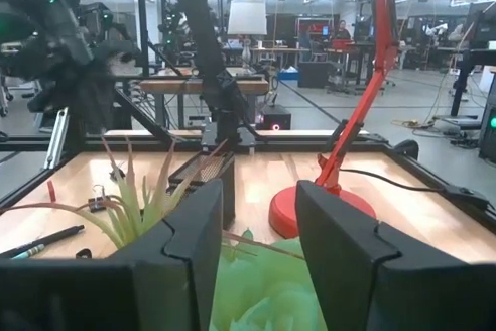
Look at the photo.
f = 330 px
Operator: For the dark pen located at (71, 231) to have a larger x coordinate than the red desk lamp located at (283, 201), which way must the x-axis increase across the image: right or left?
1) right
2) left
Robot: 2
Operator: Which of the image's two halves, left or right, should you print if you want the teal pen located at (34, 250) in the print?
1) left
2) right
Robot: 1
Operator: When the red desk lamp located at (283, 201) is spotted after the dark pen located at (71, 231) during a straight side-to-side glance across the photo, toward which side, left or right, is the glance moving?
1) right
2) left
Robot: 1
